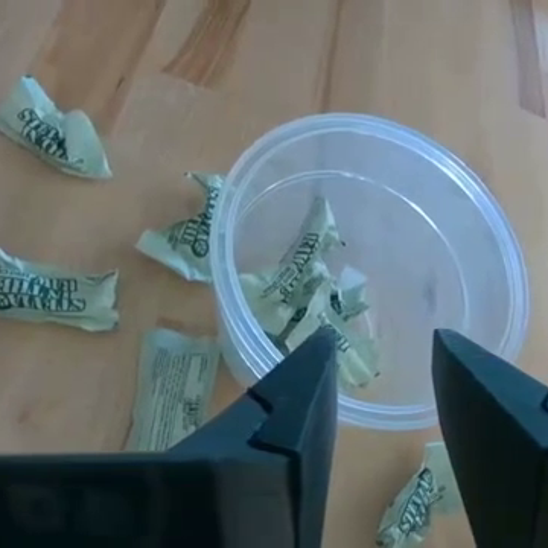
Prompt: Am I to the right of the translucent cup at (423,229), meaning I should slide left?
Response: no

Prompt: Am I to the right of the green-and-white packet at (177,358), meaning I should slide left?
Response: yes

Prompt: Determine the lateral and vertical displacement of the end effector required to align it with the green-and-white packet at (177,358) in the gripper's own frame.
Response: left by 7.9 centimetres, down by 4.6 centimetres

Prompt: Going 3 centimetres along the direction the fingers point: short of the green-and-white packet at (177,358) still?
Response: yes

